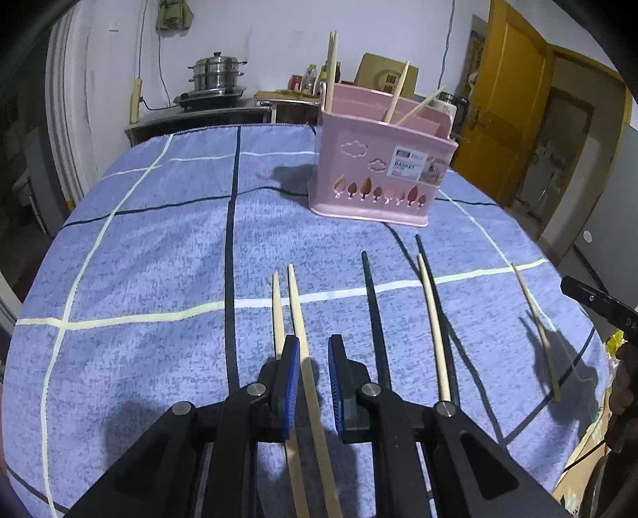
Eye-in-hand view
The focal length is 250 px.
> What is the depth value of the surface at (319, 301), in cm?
roughly 17.7cm
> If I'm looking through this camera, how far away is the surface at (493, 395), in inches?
roughly 5.3in
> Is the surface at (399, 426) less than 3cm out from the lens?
nope
